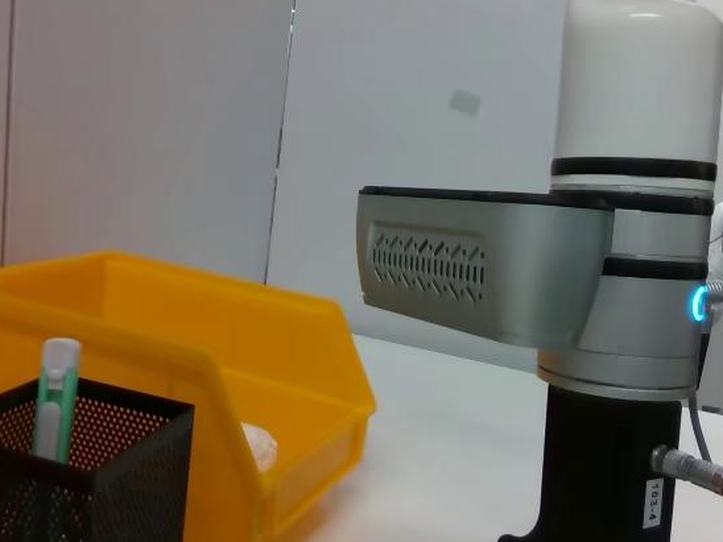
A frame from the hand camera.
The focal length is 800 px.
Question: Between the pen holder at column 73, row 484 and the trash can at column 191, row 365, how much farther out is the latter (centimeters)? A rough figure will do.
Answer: Approximately 11 cm

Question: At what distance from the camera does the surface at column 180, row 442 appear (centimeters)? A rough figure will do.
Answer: Approximately 33 cm

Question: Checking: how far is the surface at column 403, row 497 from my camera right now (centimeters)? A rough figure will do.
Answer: Approximately 52 cm

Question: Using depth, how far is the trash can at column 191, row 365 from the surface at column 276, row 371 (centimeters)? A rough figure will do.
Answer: Approximately 13 cm

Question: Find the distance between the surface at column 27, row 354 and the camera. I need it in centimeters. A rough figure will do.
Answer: Approximately 43 cm

